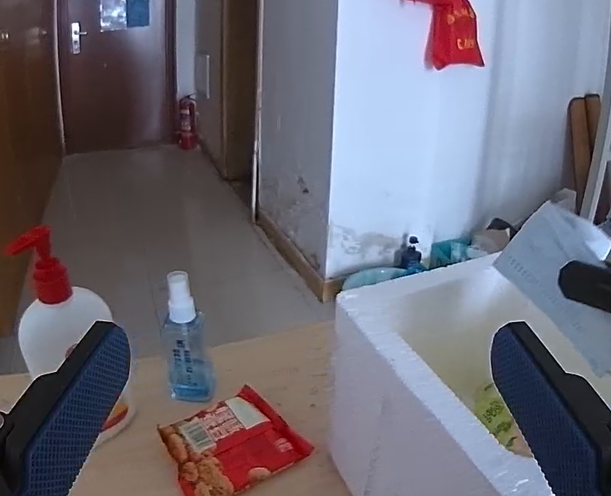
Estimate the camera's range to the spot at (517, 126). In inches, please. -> That's 74.1 inches.
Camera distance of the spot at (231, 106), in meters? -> The camera is 2.758 meters from the spot at (231, 106).
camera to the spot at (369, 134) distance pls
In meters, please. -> Roughly 1.598 meters.
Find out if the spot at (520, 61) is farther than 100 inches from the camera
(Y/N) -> N
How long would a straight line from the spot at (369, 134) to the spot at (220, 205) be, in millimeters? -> About 1349 millimeters apart.
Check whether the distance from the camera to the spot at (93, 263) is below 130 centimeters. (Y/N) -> N
